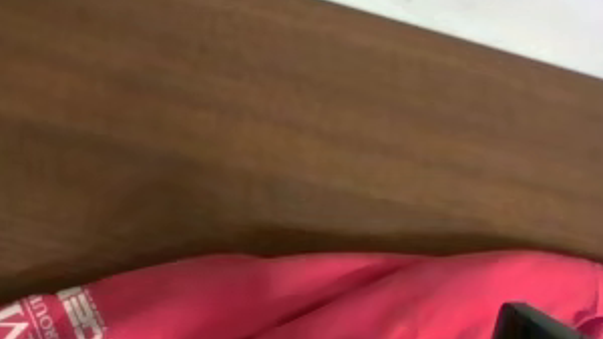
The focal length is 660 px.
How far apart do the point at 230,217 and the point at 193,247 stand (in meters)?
0.03

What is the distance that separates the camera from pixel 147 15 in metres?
0.46

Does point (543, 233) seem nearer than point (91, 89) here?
No

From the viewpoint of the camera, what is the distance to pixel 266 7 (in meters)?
0.50

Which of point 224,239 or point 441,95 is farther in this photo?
point 441,95

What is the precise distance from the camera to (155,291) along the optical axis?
15.98 inches

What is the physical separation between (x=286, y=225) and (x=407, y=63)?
0.17 meters

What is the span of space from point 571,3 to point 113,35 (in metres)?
0.33

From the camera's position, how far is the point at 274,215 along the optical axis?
471 millimetres

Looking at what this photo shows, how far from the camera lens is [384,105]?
0.53 m

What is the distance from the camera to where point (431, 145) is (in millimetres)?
537

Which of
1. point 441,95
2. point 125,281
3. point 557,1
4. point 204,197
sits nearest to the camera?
point 125,281

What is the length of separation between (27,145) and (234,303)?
0.17 m

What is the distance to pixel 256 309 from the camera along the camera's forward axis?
0.42m

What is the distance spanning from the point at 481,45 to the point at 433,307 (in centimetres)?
23.3

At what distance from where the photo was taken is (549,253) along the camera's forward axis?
21.52 inches

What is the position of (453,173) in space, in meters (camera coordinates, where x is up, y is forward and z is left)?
(-0.002, 0.540, -0.114)

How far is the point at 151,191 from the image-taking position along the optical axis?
1.436 ft

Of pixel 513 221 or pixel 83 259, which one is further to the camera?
pixel 513 221

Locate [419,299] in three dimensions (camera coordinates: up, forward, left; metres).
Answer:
(-0.086, 0.468, -0.076)

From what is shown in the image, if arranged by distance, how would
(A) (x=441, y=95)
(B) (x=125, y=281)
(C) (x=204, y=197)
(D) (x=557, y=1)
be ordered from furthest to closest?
1. (A) (x=441, y=95)
2. (D) (x=557, y=1)
3. (C) (x=204, y=197)
4. (B) (x=125, y=281)

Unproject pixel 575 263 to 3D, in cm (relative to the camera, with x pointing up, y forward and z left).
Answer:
(-7.0, 55.1, -20.4)

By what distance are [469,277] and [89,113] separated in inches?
11.40
